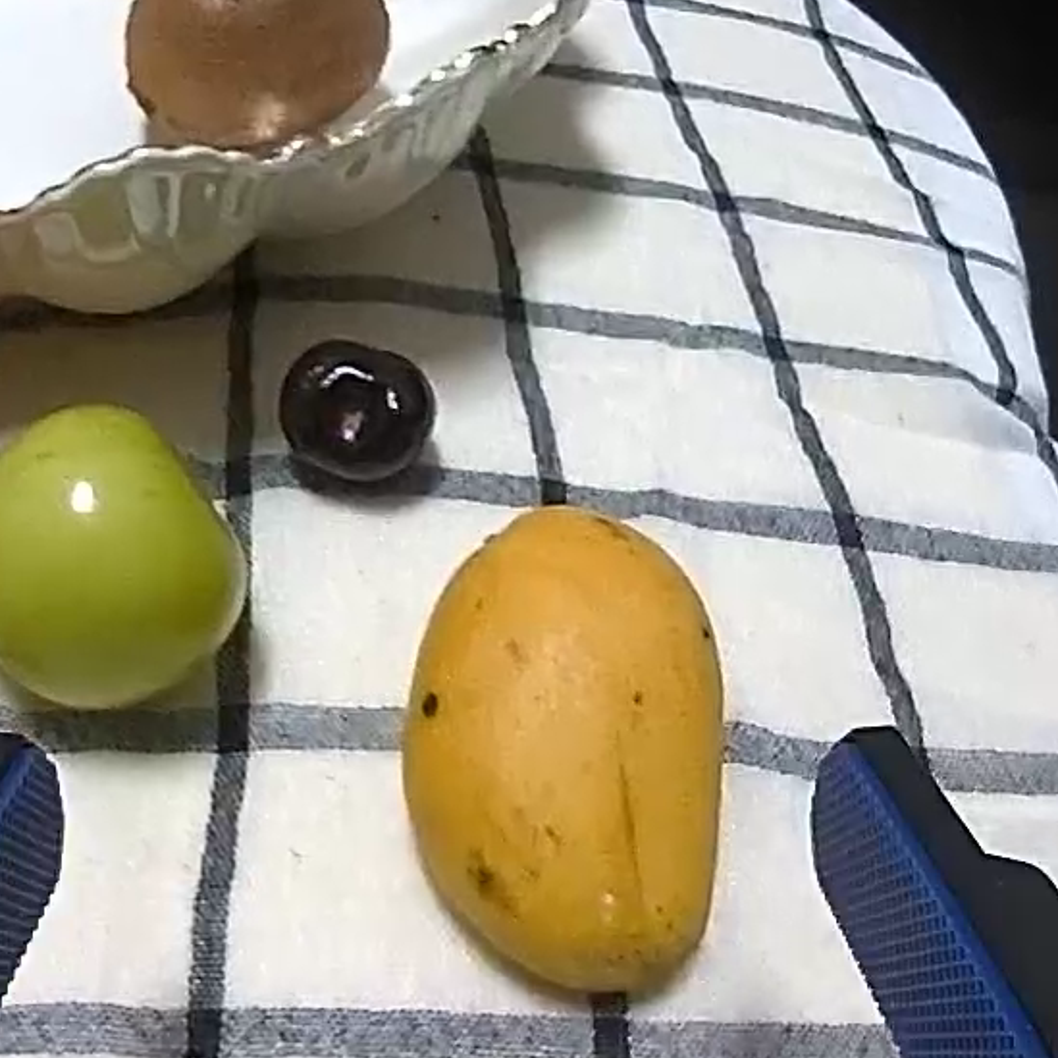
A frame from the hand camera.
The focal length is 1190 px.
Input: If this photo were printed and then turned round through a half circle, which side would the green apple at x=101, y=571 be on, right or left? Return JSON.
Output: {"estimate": "right"}
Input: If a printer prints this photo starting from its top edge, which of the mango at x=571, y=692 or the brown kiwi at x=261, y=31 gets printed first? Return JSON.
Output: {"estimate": "the brown kiwi"}
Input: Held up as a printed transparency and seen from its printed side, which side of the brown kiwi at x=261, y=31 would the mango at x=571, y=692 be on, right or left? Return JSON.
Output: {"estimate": "right"}
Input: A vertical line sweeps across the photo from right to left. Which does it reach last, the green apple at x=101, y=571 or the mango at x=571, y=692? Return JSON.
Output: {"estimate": "the green apple"}
